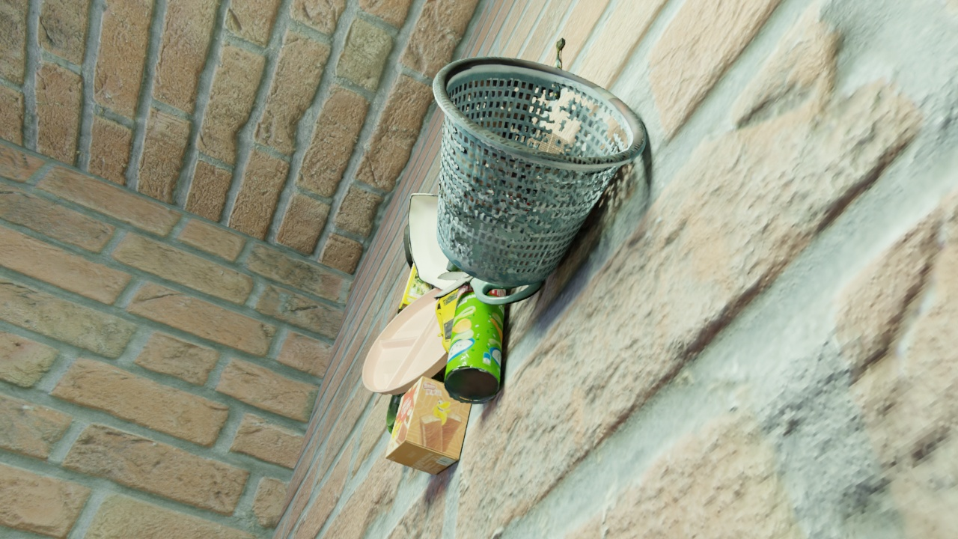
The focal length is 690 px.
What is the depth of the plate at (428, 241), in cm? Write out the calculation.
Edge pixels: (420, 193), (438, 288)
Physical size across the line of sight ≈ 16.4 cm
Size in pixels = √((438 − 420)² + (288 − 193)²) = 97 px
Depth = focal length × physical size ÷ size in pixels = 690 × 16.4 ÷ 97 = 116.7 cm
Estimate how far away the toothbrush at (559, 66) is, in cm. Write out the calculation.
Edge pixels: (560, 38), (558, 98)
Physical size across the line of sight ≈ 10.3 cm
Size in pixels = √((560 − 558)² + (98 − 38)²) = 60 px
Depth = focal length × physical size ÷ size in pixels = 690 × 10.3 ÷ 60 = 118.5 cm
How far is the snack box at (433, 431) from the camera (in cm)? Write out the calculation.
Edge pixels: (441, 382), (416, 469)
Physical size across the line of sight ≈ 12.3 cm
Size in pixels = √((441 − 416)² + (469 − 382)²) = 91 px
Depth = focal length × physical size ÷ size in pixels = 690 × 12.3 ÷ 91 = 93.3 cm
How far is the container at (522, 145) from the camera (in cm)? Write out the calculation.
Edge pixels: (461, 152), (575, 152)
Physical size across the line of sight ≈ 15.2 cm
Size in pixels = 575 − 461 = 114 px
Depth = focal length × physical size ÷ size in pixels = 690 × 15.2 ÷ 114 = 92.0 cm
